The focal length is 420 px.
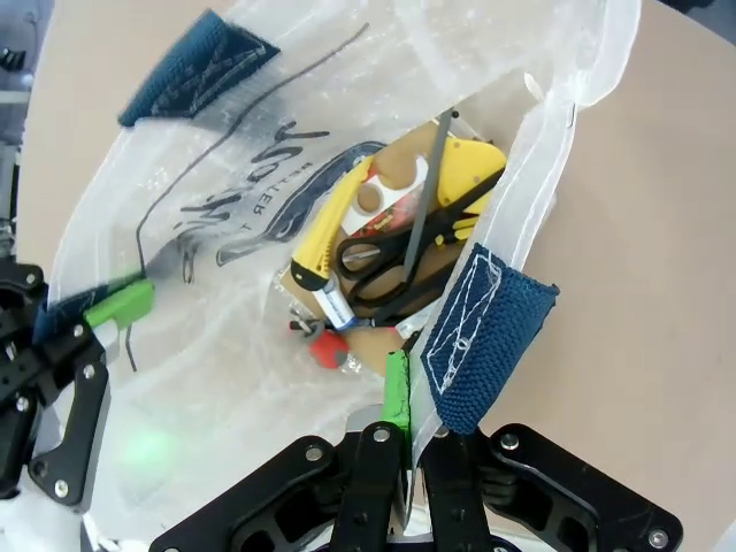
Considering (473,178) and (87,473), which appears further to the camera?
(473,178)

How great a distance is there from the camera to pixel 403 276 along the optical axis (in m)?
0.33

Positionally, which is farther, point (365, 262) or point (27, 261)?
point (27, 261)

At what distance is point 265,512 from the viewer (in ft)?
0.26

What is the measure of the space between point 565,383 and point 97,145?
1.977ft

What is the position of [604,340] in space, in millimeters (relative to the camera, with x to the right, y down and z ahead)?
(222, 54, 346)

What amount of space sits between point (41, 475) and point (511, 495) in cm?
14.0

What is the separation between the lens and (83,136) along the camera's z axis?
0.43 meters

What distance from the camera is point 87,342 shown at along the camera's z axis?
130 millimetres

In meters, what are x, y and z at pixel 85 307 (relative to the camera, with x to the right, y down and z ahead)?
(-0.112, 0.009, 0.137)

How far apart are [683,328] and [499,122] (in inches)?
10.54

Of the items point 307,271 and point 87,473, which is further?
point 307,271

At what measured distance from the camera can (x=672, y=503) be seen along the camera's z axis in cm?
36.2

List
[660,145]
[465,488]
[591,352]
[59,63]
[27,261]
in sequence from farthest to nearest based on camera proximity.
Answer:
[27,261], [59,63], [591,352], [660,145], [465,488]

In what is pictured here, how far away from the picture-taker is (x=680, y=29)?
25.5 cm

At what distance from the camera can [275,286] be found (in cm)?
38.3

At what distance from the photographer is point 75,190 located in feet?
1.48

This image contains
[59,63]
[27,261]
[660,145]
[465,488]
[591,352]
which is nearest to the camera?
[465,488]

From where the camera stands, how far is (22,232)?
1.652 ft

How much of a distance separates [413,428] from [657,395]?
0.38 meters

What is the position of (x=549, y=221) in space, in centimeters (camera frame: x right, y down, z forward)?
(15.7, -5.4, 33.6)

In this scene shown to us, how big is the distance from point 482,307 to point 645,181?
12.54 inches

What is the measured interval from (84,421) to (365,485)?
97 millimetres
